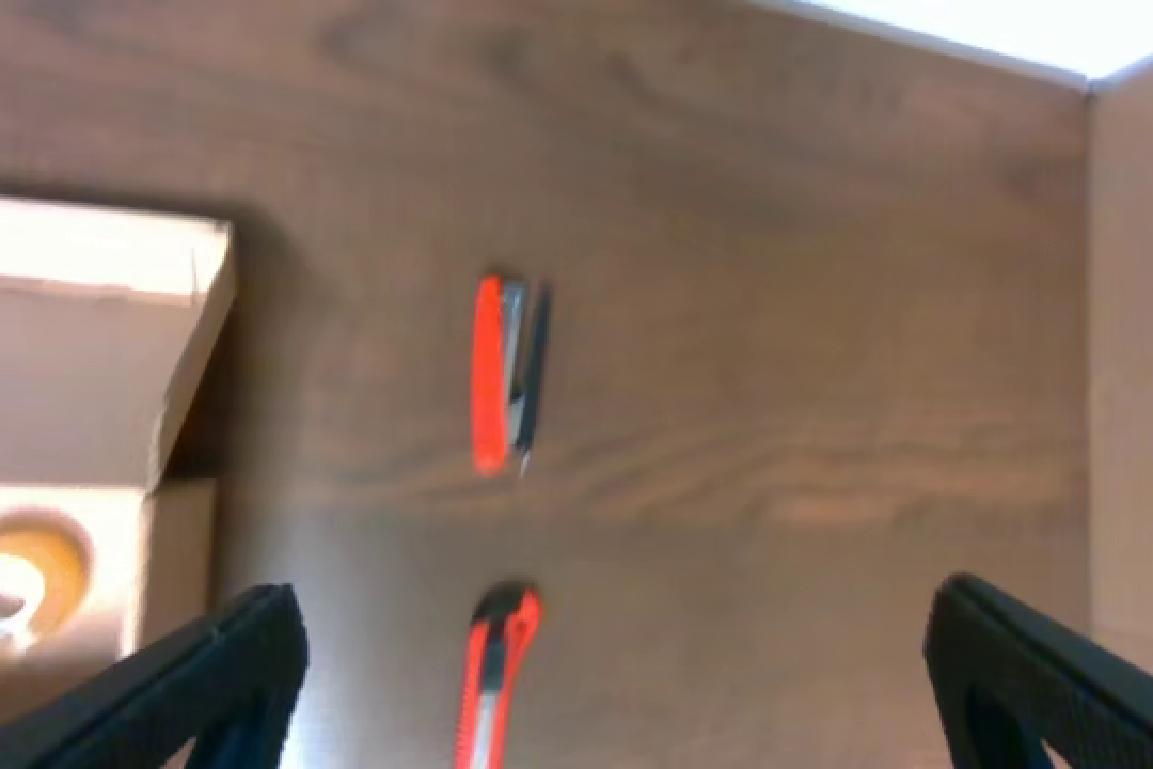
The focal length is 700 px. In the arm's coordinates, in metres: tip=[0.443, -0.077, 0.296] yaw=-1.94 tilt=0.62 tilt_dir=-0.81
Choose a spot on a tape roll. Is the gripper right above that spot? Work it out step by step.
Tape roll: at (5, 588)
Where the gripper would land: (444, 507)
Offset right in the picture: about -0.203 m
Offset up in the picture: about -0.036 m
Picture right, in the arm's axes = (cos(yaw), sin(yaw)) = (cos(-1.94), sin(-1.94)) = (-0.361, -0.933)
Picture up, in the arm's axes = (-sin(yaw), cos(yaw)) = (0.933, -0.361)
Move = offset right * picture right + offset up * picture up = -0.203 * (-0.361, -0.933) + (-0.036) * (0.933, -0.361) = (0.040, 0.202) m
Target = tip + move = (0.443, -0.077) + (0.040, 0.202) = (0.483, 0.125) m
Distance to move = sqrt(0.040^2 + 0.202^2) = 0.206 m
Lined up (within 0.02 m)? 0.206 >= 0.02, so no
